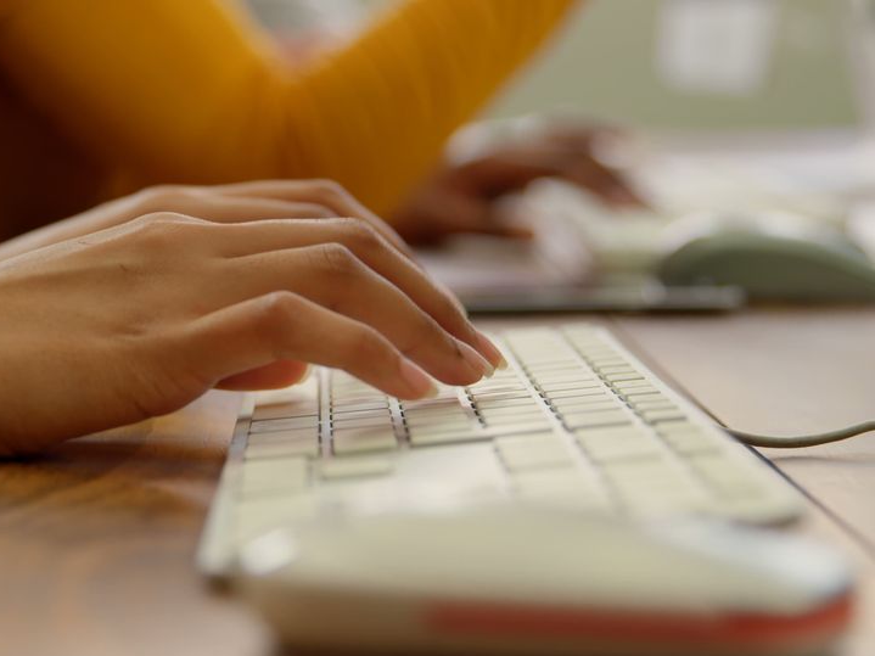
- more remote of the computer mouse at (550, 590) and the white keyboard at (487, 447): the white keyboard
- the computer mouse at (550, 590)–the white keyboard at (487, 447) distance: 3.5 in
